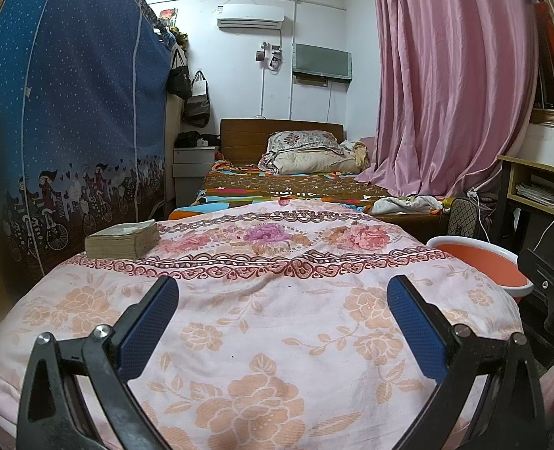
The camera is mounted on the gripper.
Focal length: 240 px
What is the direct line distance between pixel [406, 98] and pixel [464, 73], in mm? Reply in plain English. Pixel [464, 73] lies at a distance from pixel [406, 98] of about 490 mm.
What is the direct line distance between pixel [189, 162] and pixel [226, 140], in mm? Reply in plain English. Pixel [226, 140] lies at a distance from pixel [189, 162] of about 535 mm.
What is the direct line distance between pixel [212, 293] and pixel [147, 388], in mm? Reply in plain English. Pixel [147, 388] lies at a distance from pixel [212, 293] of about 120 mm.
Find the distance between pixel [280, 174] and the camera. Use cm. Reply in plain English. The camera is separated from pixel [280, 174] by 204.4 cm.
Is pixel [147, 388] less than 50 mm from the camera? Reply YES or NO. NO.
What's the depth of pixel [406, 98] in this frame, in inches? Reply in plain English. Pixel [406, 98] has a depth from the camera of 49.1 in.
